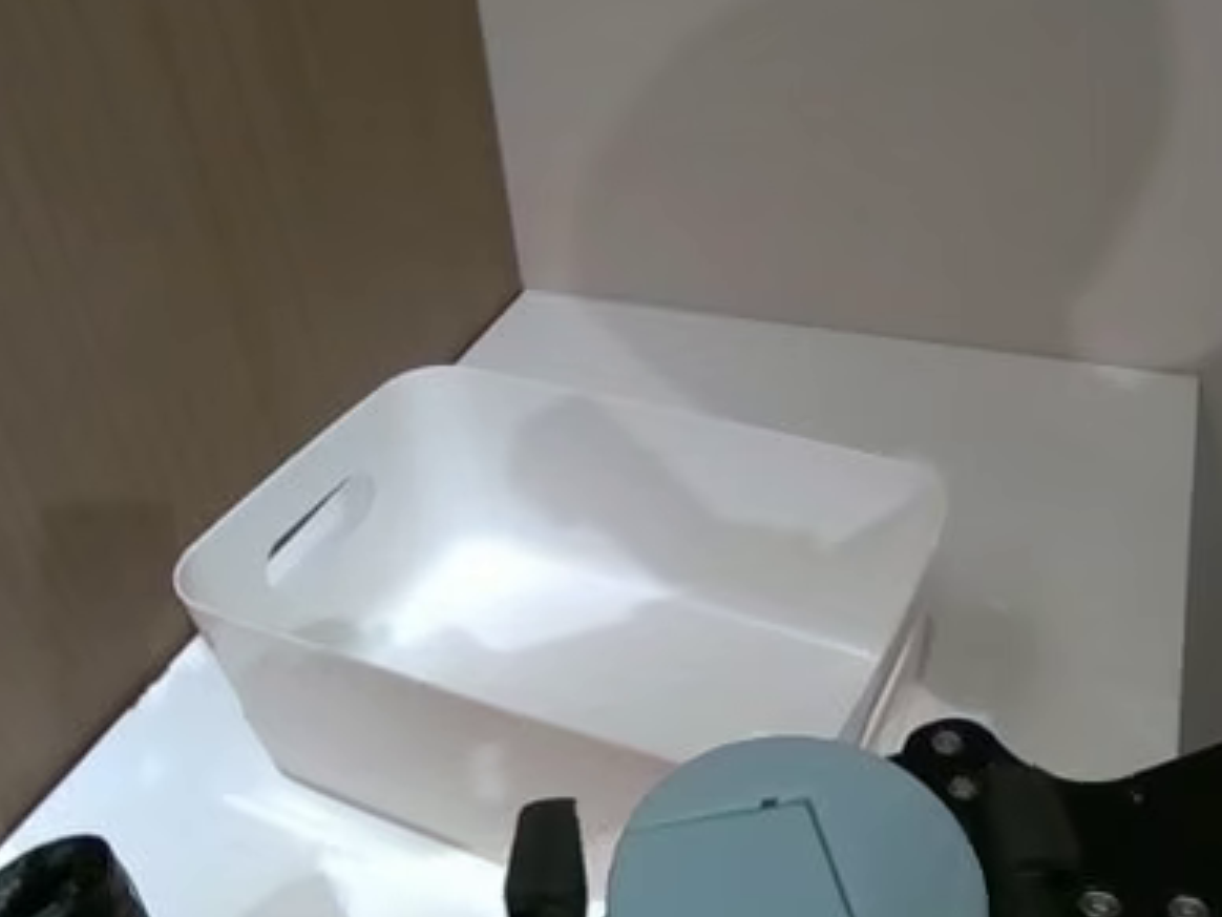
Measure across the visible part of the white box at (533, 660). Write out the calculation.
Actual size ≈ 21.8 cm
Endpoints: (491, 851), (593, 396)
Apparent size = √((593 - 491)² + (851 - 396)²) = 466 px
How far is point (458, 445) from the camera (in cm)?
66.3
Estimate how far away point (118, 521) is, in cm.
59.6
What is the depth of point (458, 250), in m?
0.851
